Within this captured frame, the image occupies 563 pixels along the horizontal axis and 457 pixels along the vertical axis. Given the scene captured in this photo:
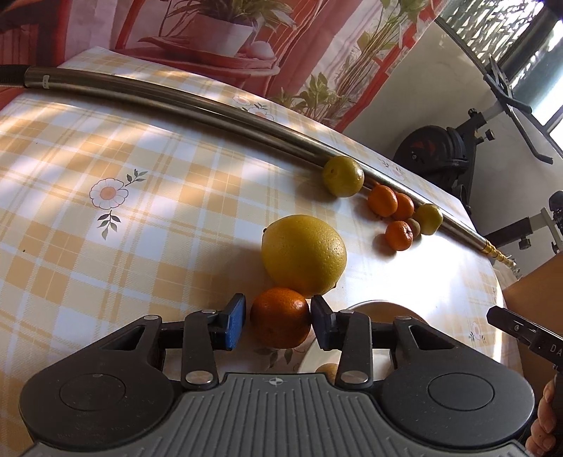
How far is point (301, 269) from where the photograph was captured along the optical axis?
0.163 meters

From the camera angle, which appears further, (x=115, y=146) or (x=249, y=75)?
(x=249, y=75)

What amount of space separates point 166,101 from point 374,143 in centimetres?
145.9

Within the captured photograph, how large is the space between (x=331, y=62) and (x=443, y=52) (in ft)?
3.017

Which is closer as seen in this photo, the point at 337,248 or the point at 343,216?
the point at 337,248

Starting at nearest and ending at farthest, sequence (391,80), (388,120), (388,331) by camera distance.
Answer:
1. (388,331)
2. (391,80)
3. (388,120)

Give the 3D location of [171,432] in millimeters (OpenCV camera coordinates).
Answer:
(-22, 40, 40)

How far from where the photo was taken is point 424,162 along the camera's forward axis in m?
1.158

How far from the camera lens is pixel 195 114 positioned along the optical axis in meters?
0.247

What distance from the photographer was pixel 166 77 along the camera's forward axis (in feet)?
0.962

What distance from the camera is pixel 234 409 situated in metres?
0.049

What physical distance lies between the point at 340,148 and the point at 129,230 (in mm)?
326

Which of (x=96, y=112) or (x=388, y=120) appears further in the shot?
(x=388, y=120)

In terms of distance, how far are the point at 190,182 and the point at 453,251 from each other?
16.82 inches

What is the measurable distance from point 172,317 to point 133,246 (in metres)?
0.056

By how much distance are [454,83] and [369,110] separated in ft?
1.912

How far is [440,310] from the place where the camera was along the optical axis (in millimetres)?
279

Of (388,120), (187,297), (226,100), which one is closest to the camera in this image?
(187,297)

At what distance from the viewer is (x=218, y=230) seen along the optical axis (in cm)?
19.9

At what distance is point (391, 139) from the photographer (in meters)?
1.402

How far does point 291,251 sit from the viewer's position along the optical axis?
0.539 ft

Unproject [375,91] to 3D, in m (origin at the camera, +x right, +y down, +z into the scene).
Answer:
(0.397, -0.585, 0.878)

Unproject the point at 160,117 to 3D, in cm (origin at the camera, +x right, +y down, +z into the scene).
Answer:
(-12.3, -12.8, 23.9)
